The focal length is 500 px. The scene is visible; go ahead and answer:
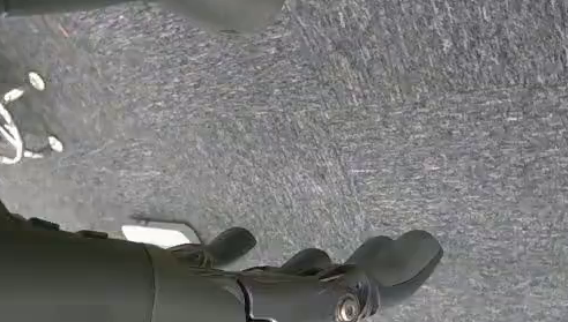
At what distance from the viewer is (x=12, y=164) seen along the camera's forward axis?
1429 millimetres

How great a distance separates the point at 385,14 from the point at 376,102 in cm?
13.4

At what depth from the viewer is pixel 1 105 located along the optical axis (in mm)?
1208

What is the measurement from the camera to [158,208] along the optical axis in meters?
1.208

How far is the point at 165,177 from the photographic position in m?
1.115

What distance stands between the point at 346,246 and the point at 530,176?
1.269 ft

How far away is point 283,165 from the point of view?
920 mm

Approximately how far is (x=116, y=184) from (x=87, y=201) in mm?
178

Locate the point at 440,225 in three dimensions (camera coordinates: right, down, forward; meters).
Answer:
(0.264, 0.109, 0.828)

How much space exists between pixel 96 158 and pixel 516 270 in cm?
94.2

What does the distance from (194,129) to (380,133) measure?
1.242ft

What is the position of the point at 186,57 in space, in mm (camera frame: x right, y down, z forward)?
(-165, -176, 874)

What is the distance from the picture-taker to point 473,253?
32.46 inches

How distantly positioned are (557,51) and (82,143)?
100.3cm

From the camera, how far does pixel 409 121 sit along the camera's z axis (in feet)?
2.420

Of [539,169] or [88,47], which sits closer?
[539,169]

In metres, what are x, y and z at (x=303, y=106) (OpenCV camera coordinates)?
(0.032, -0.086, 0.816)

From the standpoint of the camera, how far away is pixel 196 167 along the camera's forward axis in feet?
3.422

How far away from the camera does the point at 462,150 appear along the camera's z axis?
0.722 m

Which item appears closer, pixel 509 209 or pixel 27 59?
pixel 509 209
